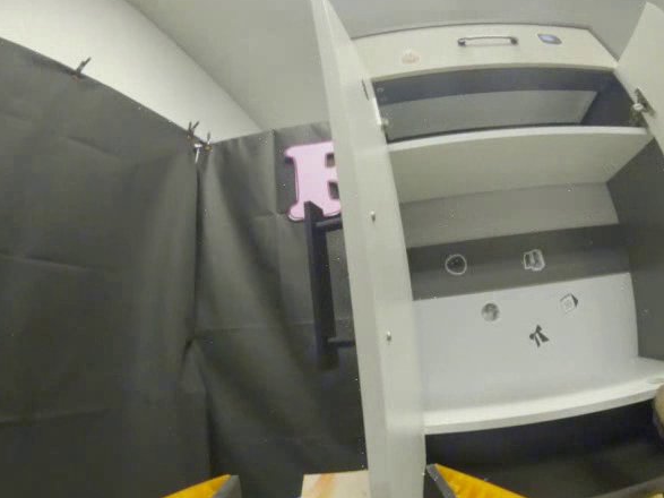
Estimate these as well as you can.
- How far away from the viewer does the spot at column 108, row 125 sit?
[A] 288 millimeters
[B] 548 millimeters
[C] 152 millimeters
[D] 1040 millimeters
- [D] 1040 millimeters
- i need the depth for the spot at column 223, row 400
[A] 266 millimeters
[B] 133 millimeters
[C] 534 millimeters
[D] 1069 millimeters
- [D] 1069 millimeters
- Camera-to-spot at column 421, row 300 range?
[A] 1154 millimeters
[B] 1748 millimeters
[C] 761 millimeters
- [C] 761 millimeters
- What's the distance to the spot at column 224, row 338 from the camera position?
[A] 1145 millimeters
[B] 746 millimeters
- [A] 1145 millimeters
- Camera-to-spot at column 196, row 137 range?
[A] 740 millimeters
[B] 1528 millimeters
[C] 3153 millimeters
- [B] 1528 millimeters
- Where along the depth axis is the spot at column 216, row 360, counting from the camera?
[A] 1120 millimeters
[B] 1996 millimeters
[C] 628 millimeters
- [A] 1120 millimeters
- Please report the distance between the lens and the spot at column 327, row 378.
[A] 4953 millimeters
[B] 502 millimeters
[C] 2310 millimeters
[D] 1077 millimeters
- [D] 1077 millimeters
